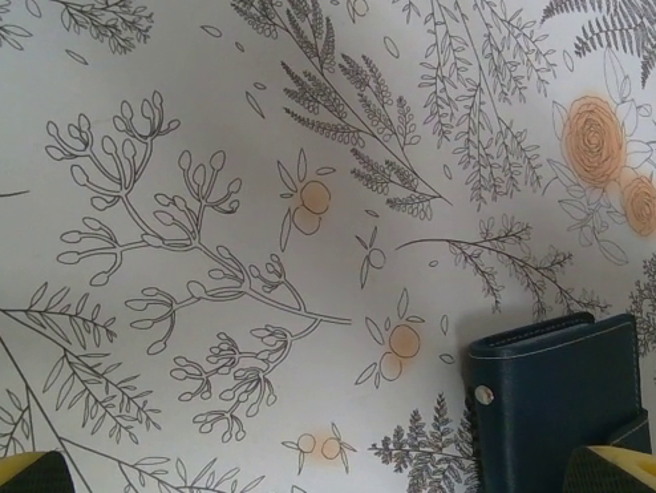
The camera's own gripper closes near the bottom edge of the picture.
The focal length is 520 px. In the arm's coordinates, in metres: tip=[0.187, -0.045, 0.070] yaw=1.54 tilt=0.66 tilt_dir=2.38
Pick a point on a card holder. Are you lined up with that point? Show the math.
Card holder: at (554, 455)
Going straight down, the gripper lands at: (218, 409)
Offset right in the picture: about 0.114 m
Offset up in the picture: about -0.026 m
Picture right, in the arm's axes = (cos(yaw), sin(yaw)) = (cos(1.54), sin(1.54)) = (0.031, 1.000)
Picture up, in the arm's axes = (-sin(yaw), cos(yaw)) = (-1.000, 0.031)
Move = offset right * picture right + offset up * picture up = 0.114 * (0.031, 1.000) + (-0.026) * (-1.000, 0.031) = (0.030, 0.113) m
New position = tip + move = (0.187, -0.045) + (0.030, 0.113) = (0.217, 0.068) m
Length of the move = sqrt(0.030^2 + 0.113^2) = 0.117 m
Lined up (within 0.02 m)? 0.117 >= 0.02, so no
